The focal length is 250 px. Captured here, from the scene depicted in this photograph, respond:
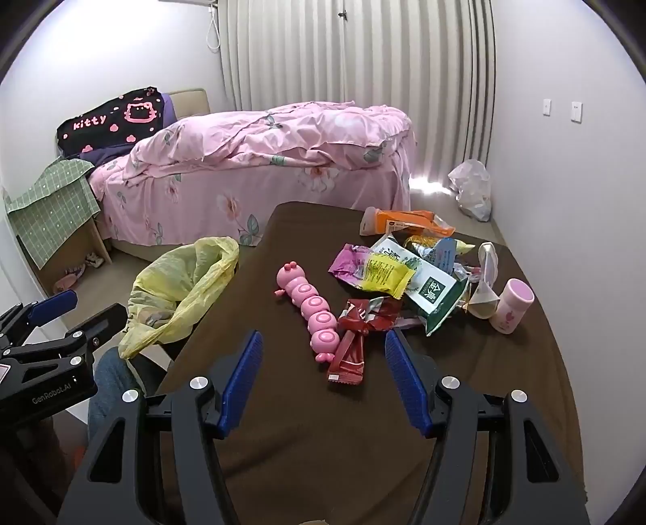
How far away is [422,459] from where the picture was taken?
168 millimetres

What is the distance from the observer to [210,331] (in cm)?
27.7

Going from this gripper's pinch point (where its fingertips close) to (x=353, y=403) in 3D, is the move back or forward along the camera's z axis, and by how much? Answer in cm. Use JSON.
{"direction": "forward", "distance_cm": 9.0}

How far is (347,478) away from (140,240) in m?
1.417

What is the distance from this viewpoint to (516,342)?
27.5cm

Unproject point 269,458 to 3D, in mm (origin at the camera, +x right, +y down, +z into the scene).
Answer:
(-48, 164, 170)

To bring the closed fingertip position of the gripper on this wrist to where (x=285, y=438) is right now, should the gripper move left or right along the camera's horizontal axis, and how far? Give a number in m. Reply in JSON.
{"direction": "left", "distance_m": 0.036}

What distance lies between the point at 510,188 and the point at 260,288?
66.69 inches

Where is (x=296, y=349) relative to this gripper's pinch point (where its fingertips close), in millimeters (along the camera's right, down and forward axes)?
(-31, 50, 137)

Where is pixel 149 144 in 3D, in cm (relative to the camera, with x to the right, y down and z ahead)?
(-69.8, -50.6, 72.2)

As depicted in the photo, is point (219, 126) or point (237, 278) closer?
point (237, 278)

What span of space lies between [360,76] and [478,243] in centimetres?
209.6

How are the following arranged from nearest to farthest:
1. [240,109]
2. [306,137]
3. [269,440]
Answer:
[269,440] → [306,137] → [240,109]

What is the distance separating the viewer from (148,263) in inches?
48.53

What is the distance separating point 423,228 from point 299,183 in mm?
368

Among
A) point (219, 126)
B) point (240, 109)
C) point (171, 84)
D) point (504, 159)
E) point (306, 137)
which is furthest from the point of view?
point (240, 109)

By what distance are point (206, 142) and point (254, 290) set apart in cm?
52.0

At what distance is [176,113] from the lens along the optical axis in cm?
164.2

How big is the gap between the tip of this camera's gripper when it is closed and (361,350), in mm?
128

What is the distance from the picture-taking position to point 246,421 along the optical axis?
197 millimetres

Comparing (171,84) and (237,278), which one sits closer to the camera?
(237,278)

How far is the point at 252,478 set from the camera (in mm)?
153

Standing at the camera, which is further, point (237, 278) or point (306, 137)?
point (306, 137)

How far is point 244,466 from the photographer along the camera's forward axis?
161mm

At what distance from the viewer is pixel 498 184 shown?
1454mm

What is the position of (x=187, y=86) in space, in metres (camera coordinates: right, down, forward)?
(-1.375, -1.858, 1.716)

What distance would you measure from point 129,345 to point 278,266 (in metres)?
0.251
